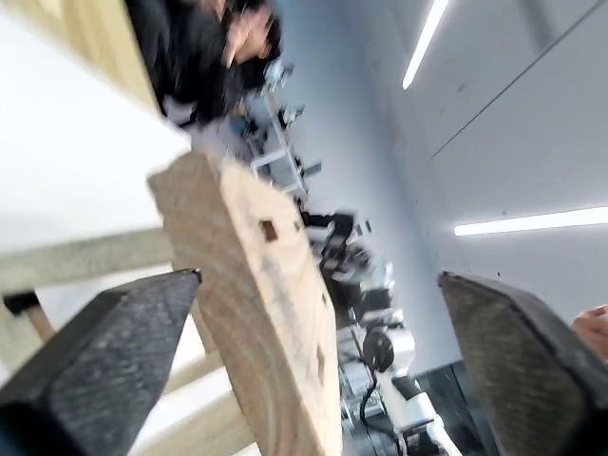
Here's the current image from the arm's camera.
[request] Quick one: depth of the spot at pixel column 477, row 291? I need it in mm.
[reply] 72 millimeters.
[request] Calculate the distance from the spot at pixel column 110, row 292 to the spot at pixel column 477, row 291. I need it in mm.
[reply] 89 millimeters.
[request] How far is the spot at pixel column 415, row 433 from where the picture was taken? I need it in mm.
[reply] 408 millimeters.
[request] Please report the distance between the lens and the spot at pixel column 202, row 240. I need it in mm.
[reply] 114 millimeters.
